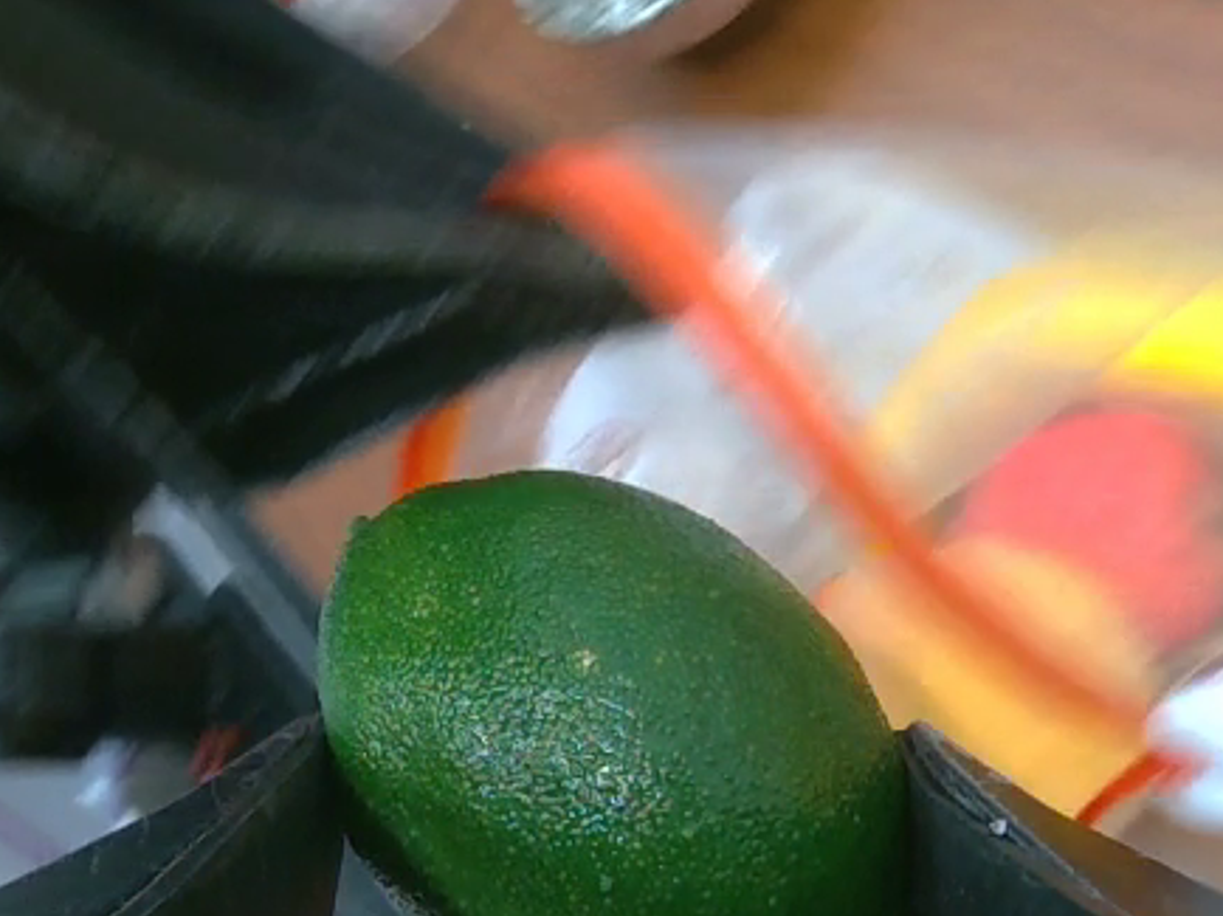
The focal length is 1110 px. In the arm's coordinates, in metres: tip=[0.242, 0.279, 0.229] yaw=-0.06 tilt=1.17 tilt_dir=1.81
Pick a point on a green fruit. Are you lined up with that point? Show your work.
Green fruit: pixel (615, 751)
Going straight down, the gripper lands at: (618, 745)
Gap right in the picture ≈ 0.018 m
Gap up in the picture ≈ -0.003 m
Picture right, in the arm's axes = (cos(yaw), sin(yaw)) = (cos(-0.06), sin(-0.06)) = (0.998, -0.060)
Picture up, in the arm's axes = (-sin(yaw), cos(yaw)) = (0.060, 0.998)
Move = gap right × picture right + gap up × picture up = 0.018 × (0.998, -0.060) + (-0.003) × (0.060, 0.998) = (0.018, -0.004) m
New position = tip + move = (0.242, 0.279) + (0.018, -0.004) = (0.260, 0.275) m
Length of the move = √(0.018² + (-0.004)²) = 0.018 m
Lined up (within 0.02 m)? 0.018 < 0.02, so yes
